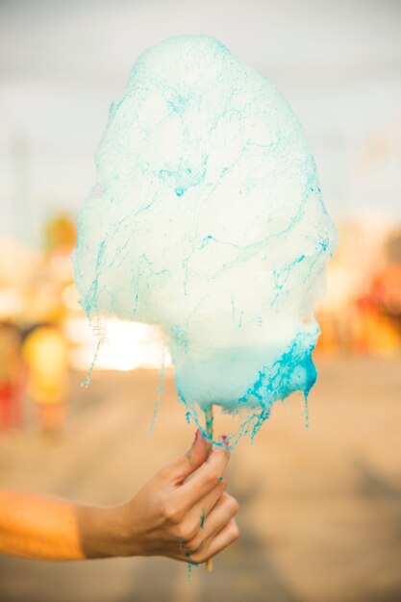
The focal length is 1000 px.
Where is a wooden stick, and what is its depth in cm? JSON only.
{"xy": [211, 435], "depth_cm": 94.2}
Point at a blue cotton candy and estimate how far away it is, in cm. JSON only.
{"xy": [209, 226], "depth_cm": 95.6}
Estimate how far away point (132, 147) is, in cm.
97.6
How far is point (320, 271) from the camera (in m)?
1.012
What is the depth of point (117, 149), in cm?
98.0
